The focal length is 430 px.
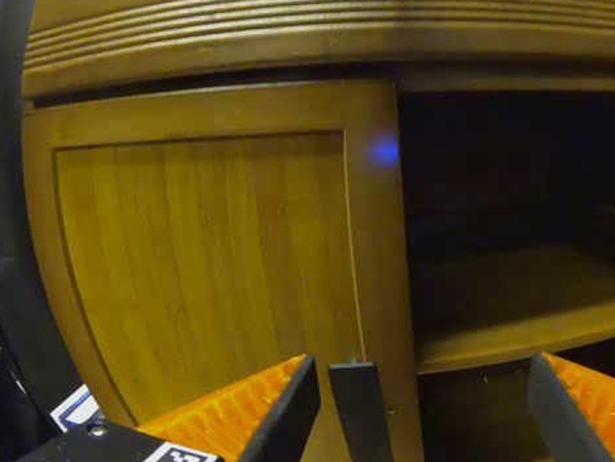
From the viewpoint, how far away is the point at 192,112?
238mm

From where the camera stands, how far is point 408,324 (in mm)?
261

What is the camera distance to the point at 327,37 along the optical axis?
21.4cm

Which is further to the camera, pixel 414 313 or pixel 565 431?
pixel 414 313

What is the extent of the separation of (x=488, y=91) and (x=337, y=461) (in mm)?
337

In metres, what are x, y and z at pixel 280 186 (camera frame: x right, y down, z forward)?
(-0.016, -0.029, 0.248)

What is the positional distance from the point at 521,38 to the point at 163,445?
0.270m

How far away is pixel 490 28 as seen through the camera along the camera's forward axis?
0.652 ft

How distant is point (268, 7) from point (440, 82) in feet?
0.381

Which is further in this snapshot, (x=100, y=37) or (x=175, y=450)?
(x=100, y=37)

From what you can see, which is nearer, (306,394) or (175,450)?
(175,450)

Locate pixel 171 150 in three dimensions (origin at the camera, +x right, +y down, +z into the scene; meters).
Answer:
(-0.086, -0.052, 0.248)

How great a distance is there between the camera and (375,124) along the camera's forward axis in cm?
23.1

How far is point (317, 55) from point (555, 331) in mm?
272

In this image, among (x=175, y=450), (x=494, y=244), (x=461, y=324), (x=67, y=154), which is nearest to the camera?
(x=175, y=450)

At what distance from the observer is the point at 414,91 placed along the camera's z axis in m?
0.228

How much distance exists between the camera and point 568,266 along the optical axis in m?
0.398

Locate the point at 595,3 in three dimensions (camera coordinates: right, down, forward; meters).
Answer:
(0.176, -0.164, 0.182)

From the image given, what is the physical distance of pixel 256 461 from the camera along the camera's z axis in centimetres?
9.4

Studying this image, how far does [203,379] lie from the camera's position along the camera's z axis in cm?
29.4

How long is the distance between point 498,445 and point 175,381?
0.410 meters

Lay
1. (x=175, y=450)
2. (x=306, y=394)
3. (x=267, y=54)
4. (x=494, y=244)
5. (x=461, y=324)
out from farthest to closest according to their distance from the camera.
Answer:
(x=494, y=244) > (x=461, y=324) > (x=267, y=54) > (x=306, y=394) > (x=175, y=450)

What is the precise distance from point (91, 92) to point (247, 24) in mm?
122
